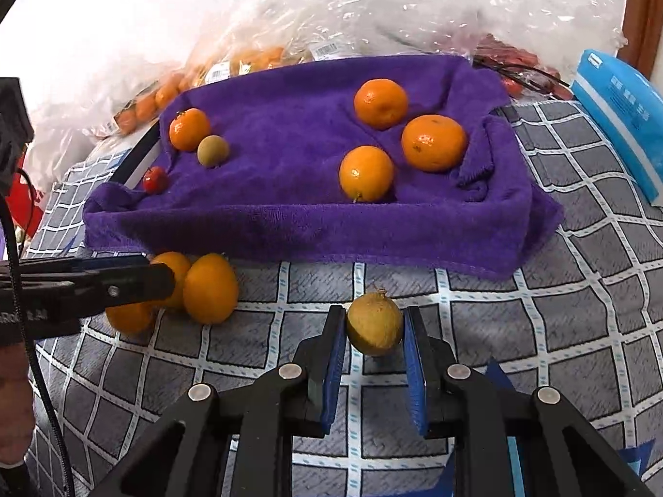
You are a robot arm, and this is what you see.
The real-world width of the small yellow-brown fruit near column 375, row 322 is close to 21 millimetres.
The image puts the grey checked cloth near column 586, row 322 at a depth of 114 millimetres.
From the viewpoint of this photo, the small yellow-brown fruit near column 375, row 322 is 104 millimetres away.
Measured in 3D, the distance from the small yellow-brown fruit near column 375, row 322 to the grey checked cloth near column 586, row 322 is 103 millimetres.
